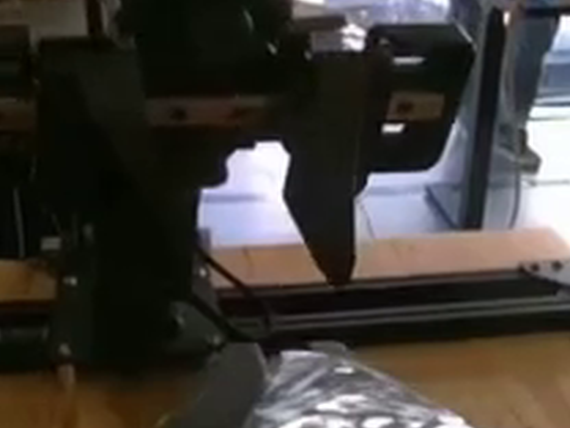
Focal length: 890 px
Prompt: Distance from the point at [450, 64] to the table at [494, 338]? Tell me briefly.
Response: The straight-line distance between the table at [494, 338] and the point at [450, 64] is 43cm.

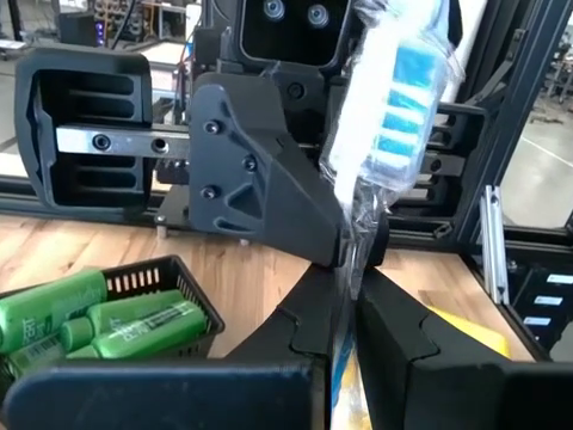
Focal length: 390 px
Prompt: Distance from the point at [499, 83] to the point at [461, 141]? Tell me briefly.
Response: The straight-line distance between the point at [461, 141] and the point at [499, 83] is 33cm.

